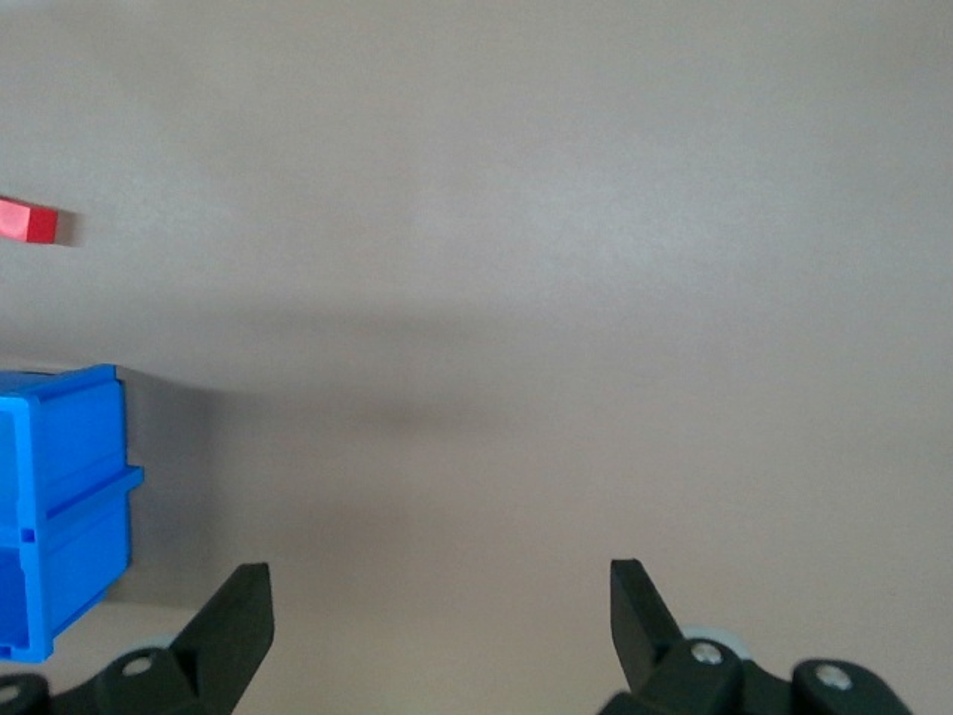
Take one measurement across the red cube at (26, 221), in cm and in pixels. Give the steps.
Physical span ≈ 3.8 cm
Edges: (23, 242), (30, 204)
Span in pixels = √((30 - 23)² + (242 - 204)²) = 39 px
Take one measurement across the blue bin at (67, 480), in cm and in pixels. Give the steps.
Physical span ≈ 24.9 cm
Edges: (71, 373), (71, 623)
Span in pixels = 623 - 373 = 250 px
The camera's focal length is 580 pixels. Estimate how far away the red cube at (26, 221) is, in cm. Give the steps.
Depth = focal length · physical span / span in pixels = 580 · 3.8 / 39 = 56.5 cm
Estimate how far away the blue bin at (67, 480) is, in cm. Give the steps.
Depth = focal length · physical span / span in pixels = 580 · 24.9 / 250 = 57.8 cm
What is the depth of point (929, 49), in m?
0.530
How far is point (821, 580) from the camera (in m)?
0.626
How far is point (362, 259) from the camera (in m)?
0.592
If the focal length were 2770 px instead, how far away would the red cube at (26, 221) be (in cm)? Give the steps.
Depth = focal length · physical span / span in pixels = 2770 · 3.8 / 39 = 269.9 cm
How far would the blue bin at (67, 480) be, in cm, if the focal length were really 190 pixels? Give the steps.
Depth = focal length · physical span / span in pixels = 190 · 24.9 / 250 = 18.9 cm
